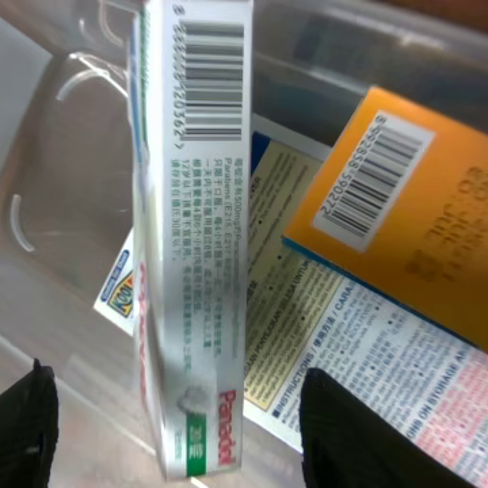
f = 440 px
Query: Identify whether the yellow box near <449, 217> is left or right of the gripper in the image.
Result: Right.
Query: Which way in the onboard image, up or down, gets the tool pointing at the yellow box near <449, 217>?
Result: Up.
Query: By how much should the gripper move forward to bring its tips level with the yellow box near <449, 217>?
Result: 1.3cm.
